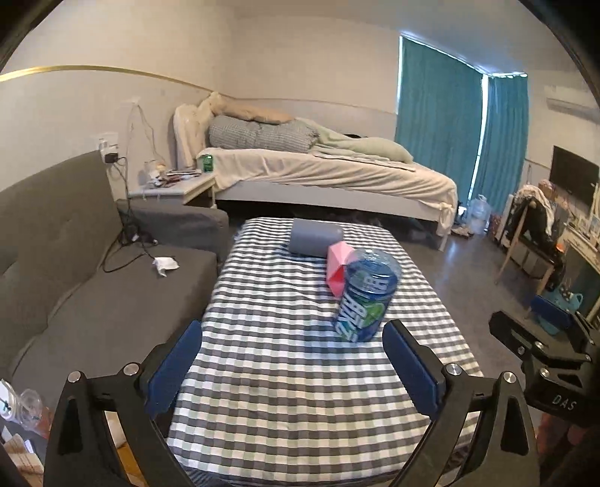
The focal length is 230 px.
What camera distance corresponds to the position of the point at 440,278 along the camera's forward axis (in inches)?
52.22

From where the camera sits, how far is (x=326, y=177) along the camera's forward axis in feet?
4.850

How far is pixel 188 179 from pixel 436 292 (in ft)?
5.312

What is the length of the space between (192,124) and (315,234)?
154.1 cm

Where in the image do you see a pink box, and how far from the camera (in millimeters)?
[338,268], 344 millimeters

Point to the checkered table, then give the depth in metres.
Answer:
(285, 378), 0.234 metres

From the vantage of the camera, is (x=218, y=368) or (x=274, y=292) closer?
(x=218, y=368)

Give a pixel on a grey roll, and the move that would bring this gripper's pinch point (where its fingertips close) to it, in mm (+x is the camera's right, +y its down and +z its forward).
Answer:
[315,238], offset (47, -68, 305)

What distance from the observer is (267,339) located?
28.1 centimetres

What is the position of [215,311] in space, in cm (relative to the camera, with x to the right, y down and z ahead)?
(-11.0, 8.1, 31.9)

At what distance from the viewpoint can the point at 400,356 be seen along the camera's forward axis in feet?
0.291

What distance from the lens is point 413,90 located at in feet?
7.204

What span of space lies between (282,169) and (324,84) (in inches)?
72.88

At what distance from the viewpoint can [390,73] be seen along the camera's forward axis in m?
2.132

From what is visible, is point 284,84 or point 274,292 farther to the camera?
point 284,84

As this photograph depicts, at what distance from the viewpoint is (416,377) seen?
7.3cm

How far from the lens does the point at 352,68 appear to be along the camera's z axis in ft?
7.095

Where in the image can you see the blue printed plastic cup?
(366,296)

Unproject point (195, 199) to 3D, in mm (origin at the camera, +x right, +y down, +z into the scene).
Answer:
(-577, -341, 1283)

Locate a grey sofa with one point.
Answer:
[75, 277]

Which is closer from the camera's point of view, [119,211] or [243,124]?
[119,211]

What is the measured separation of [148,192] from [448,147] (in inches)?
142.58
